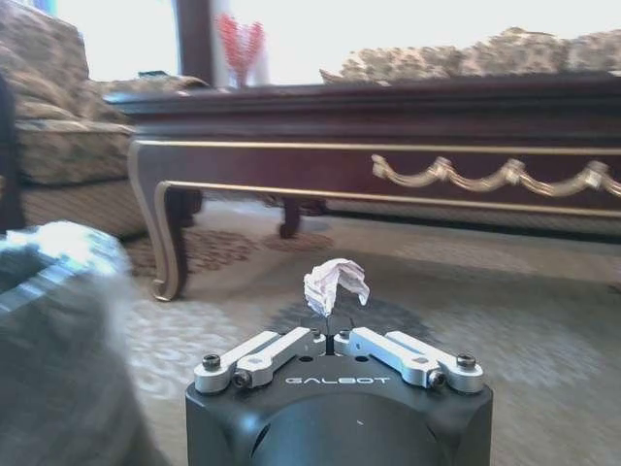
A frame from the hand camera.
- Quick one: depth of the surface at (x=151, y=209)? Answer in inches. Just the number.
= 36.6
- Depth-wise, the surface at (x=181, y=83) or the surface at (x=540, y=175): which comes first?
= surface at (x=540, y=175)
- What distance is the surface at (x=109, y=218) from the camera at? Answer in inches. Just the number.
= 53.0
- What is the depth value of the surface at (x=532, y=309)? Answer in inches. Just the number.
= 37.8
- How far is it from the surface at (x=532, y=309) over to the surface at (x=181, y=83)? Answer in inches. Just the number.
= 59.6
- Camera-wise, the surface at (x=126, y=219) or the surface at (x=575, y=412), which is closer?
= surface at (x=575, y=412)
